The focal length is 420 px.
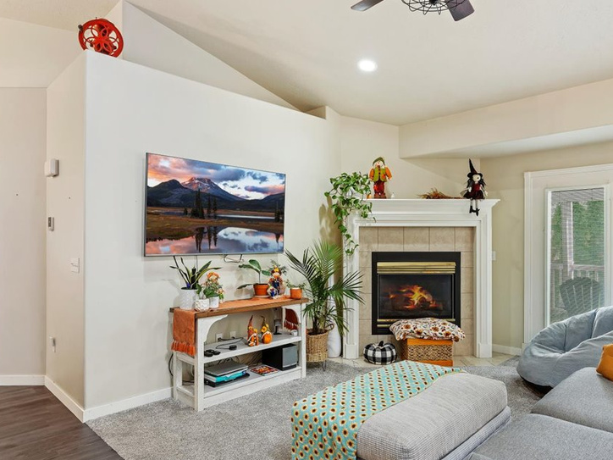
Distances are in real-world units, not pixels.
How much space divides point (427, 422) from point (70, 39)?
14.9 ft

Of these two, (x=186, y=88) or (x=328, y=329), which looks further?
(x=328, y=329)

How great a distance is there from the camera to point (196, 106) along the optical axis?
12.3 feet

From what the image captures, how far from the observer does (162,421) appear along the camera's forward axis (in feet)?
10.1

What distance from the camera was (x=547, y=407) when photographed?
2208mm

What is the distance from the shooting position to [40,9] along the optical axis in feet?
12.8

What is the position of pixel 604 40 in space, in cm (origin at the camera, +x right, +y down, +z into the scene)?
(218, -138, 301)

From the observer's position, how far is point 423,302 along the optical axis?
487cm

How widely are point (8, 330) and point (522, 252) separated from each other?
5.35 m

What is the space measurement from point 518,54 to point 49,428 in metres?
4.48

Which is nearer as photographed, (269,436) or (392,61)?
(269,436)

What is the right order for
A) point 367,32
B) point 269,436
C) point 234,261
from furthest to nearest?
point 234,261, point 367,32, point 269,436

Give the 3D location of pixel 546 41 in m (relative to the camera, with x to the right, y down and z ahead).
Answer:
(1.83, -1.42, 3.15)

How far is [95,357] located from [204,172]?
167cm

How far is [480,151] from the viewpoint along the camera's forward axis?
15.8 ft

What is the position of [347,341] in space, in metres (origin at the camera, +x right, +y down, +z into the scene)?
(0.47, 1.26, 4.70)

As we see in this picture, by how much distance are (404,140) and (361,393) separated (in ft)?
12.4

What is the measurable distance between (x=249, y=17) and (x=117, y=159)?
1.54m

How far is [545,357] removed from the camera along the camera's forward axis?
3.40 metres

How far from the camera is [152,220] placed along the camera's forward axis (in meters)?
3.44

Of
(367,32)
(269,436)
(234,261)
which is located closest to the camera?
(269,436)

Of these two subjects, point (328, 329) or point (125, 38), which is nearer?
point (125, 38)

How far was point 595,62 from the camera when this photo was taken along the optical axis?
10.9ft
